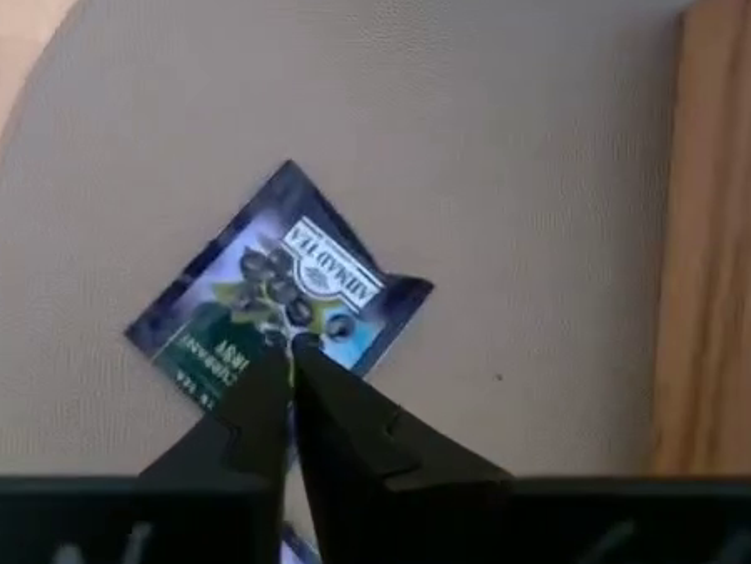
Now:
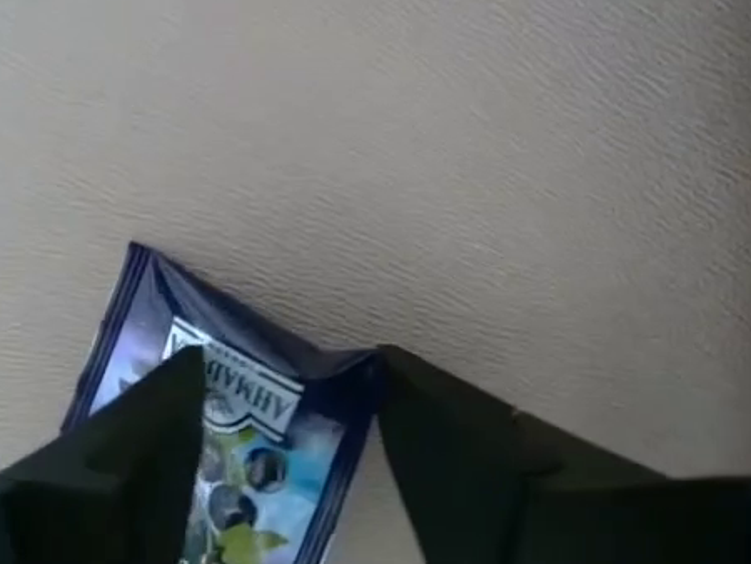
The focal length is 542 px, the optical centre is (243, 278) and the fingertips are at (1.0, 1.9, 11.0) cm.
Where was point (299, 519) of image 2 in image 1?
[348, 361]
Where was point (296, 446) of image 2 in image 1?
[363, 319]
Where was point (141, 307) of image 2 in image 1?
[279, 202]
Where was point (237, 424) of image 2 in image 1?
[329, 296]
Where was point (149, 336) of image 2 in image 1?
[278, 224]
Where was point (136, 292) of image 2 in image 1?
[278, 192]
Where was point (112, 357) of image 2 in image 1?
[244, 231]
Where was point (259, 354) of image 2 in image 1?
[359, 257]
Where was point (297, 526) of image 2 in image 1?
[346, 364]
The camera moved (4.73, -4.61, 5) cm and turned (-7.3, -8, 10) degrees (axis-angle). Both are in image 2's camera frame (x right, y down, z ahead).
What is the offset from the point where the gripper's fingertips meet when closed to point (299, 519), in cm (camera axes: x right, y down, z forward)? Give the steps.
Same point in image 1: (348, 361)
Lens distortion: small
Without the rotation = (348, 361) rotated by (7.3, 8, -10) degrees = (435, 267)
Disparity in y = 267 - 519 = -252 px
Pixels from centre = 267 - 278 = -11 px
Depth = (focal length · move down - pixels from centre · move ahead) / disparity = (542 · (-4.61) - (-11) · 5) / (-252) = (-2498.62 - (-55)) / (-252) = -2443.62 / (-252) = 9.7 cm
Right of the camera = (x - centre x) · depth / focal length = (299 - 243) · 9.7 / 542 = 1.0 cm
Down from the camera = (y - centre y) · depth / focal length = (519 - 278) · 9.7 / 542 = 4.3 cm
Offset = (right, down, depth) - fingertips = (1.0, 4.3, 9.7) - (1.0, 1.9, 11.0) = (0.0, 2.4, -1.3) cm
Between the fingers? no
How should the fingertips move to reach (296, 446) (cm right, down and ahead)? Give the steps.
Same point in image 1: (363, 319)
Lens distortion: small
Without the rotation = (363, 319) rotated by (7.3, 8, -10) degrees = (445, 221)
Disparity in y = 221 - 446 = -225 px
Pixels from centre = 221 - 278 = -57 px
Depth = (focal length · move down - pixels from centre · move ahead) / disparity = (542 · (-4.61) - (-57) · 5) / (-225) = (-2498.62 - (-285)) / (-225) = -2213.62 / (-225) = 9.8 cm
Right of the camera = (x - centre x) · depth / focal length = (296 - 243) · 9.8 / 542 = 1.0 cm
Down from the camera = (y - centre y) · depth / focal length = (446 - 278) · 9.8 / 542 = 3.0 cm
Offset = (right, down, depth) - fingertips = (1.0, 3.0, 9.8) - (1.0, 1.9, 11.0) = (0.0, 1.1, -1.2) cm
Between the fingers? yes
